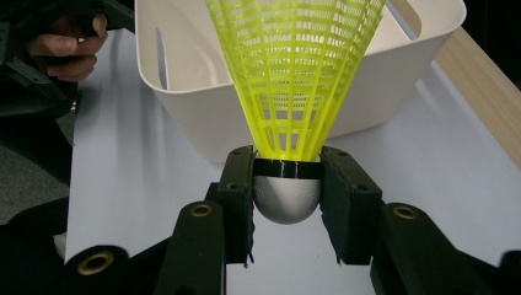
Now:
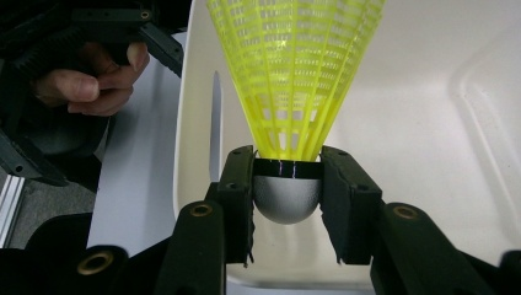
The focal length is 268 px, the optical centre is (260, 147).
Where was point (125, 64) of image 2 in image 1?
[90, 34]
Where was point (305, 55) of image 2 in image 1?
moved
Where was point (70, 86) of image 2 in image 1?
[55, 43]
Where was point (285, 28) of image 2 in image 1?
moved
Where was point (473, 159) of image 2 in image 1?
hidden
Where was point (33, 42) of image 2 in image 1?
[26, 12]
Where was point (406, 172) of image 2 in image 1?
hidden
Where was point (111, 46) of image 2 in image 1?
[79, 20]
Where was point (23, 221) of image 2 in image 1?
out of view
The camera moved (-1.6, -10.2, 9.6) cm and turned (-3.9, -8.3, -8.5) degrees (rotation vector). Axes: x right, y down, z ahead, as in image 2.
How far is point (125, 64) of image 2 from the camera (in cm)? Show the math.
In image 1: (90, 34)
Lens distortion: small
Without the rotation = (90, 34) rotated by (3.9, 8.3, 8.5) degrees = (154, 1)
Shift in y = 1 - 64 = -63 px
Pixels from centre = 1 - 147 = -146 px
Depth = (focal length · move down - pixels from centre · move ahead) / shift = (268 · (-10.2) - (-146) · 9.6) / (-63) = (-2733.6 - (-1401.6)) / (-63) = -1332 / (-63) = 21.1 cm
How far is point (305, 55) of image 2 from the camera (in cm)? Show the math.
In image 1: it moved, so can't triangulate
Estimated depth ≈ 7.8 cm
